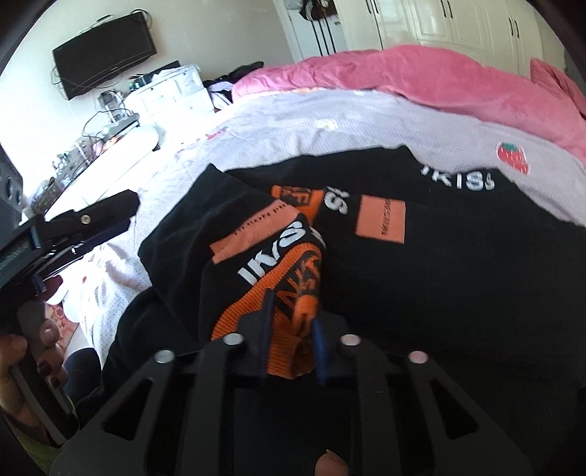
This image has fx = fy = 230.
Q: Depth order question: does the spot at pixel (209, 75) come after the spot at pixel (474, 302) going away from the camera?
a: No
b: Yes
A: b
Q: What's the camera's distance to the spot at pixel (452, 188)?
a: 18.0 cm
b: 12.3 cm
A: a
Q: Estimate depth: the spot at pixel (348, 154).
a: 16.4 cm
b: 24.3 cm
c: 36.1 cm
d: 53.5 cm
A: b
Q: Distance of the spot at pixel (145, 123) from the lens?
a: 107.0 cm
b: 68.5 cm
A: a
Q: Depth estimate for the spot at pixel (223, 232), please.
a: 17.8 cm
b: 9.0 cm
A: a
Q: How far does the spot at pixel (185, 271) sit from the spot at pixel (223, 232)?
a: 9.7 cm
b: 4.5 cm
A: b
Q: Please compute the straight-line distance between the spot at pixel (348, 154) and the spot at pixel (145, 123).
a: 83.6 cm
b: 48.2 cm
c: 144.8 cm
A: c
